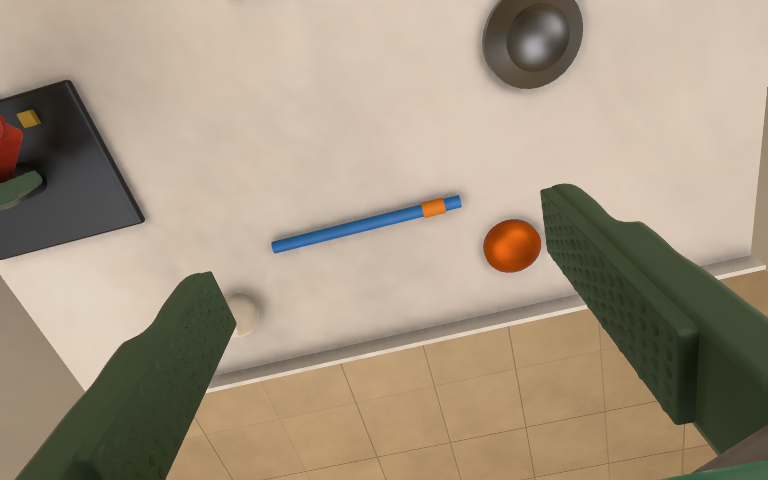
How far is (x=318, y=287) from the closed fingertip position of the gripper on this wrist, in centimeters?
32.4

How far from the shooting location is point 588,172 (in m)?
0.414

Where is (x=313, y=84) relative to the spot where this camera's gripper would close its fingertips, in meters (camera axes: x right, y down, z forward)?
(-0.056, -0.135, 0.231)

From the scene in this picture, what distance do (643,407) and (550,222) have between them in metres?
1.972

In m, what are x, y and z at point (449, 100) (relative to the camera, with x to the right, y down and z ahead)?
(0.055, -0.117, 0.384)

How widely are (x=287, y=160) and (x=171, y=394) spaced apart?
1.027 feet

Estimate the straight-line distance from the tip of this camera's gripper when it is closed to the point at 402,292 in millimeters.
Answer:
324

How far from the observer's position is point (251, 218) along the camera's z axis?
0.427 metres

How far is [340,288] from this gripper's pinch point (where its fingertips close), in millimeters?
322

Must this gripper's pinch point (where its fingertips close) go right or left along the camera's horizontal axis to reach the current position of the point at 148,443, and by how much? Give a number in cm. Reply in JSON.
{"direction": "left", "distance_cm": 4.9}

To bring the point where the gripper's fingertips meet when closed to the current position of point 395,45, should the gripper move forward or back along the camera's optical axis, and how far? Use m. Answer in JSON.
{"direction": "forward", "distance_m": 0.219}

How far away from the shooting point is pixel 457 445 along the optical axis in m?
1.810

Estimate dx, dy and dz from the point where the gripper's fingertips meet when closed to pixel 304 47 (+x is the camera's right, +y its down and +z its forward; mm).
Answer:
(-62, -160, 218)

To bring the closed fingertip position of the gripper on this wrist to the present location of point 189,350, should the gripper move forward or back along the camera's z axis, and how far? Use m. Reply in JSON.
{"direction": "back", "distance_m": 0.023}

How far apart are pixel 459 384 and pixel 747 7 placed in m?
1.494

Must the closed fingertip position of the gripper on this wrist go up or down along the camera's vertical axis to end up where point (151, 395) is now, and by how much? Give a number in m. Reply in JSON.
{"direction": "down", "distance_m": 0.029}

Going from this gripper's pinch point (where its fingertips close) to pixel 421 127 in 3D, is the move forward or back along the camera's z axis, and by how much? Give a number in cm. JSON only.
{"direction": "forward", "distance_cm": 24.8}

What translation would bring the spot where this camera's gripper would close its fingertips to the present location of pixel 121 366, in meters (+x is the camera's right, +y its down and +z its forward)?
(-0.060, 0.023, -0.039)

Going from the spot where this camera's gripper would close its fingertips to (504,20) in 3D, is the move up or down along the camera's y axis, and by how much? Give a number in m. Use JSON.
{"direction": "up", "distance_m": 0.172}

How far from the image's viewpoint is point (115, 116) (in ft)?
1.262
